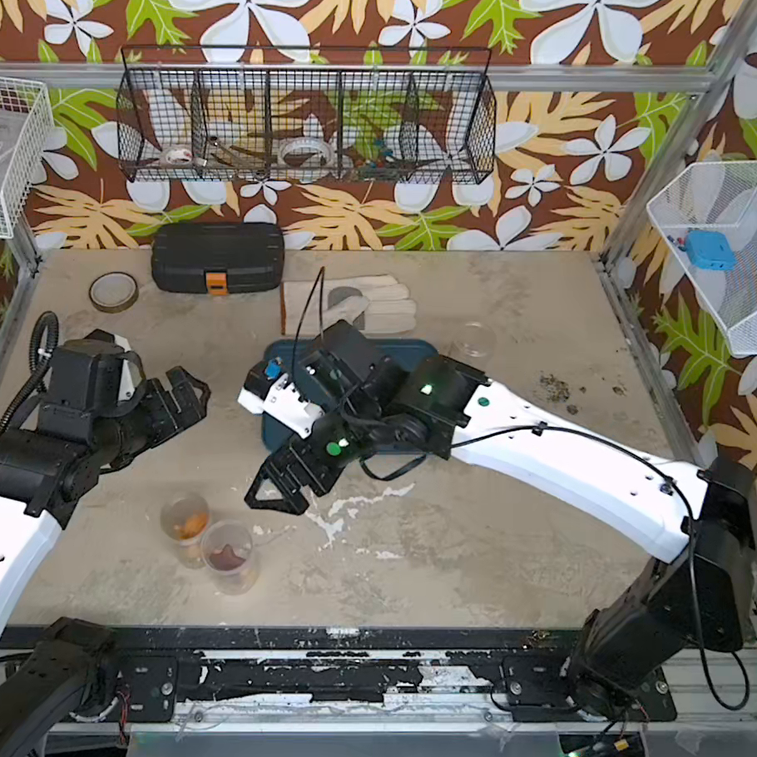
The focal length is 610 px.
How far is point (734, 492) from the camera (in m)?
0.438
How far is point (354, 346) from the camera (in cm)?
57.5
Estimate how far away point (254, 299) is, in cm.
116.5
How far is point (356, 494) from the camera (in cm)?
92.2
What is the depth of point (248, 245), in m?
1.178
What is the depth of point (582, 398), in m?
1.037
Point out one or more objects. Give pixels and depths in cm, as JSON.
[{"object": "clear jar brown cookies", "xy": [231, 556], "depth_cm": 79.4}, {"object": "black tool case", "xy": [224, 258], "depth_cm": 115.1}, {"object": "clear jar orange cookies", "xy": [186, 521], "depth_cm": 82.5}, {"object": "black base rail", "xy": [502, 673], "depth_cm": 77.0}, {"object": "blue object in basket", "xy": [709, 250], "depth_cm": 87.7}]
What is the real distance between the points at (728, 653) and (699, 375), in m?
0.681
